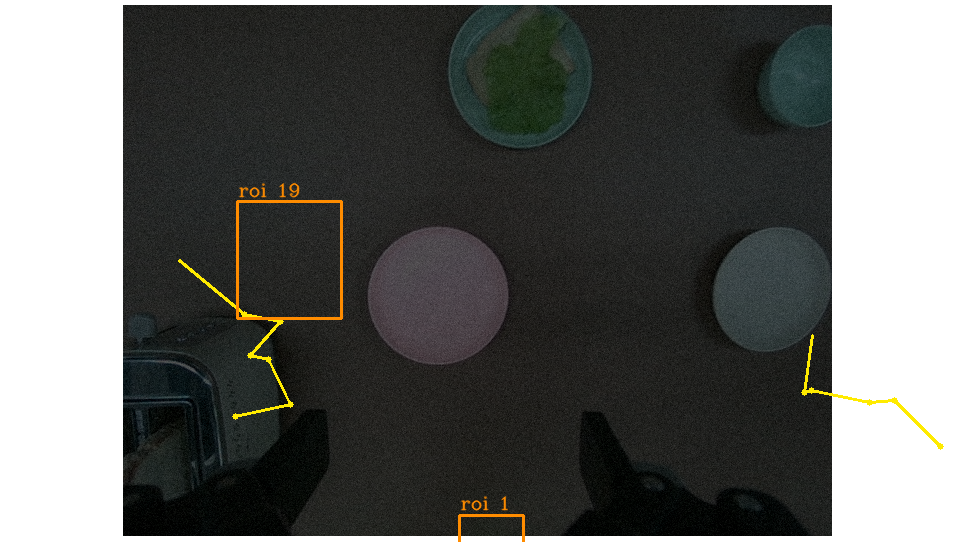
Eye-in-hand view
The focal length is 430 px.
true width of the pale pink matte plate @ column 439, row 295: 203 millimeters
